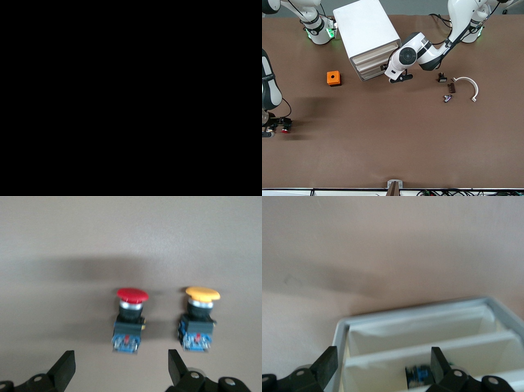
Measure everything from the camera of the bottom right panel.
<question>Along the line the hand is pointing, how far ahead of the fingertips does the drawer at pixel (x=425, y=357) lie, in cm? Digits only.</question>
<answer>7.0</answer>
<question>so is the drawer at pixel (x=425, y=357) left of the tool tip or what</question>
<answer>No.</answer>
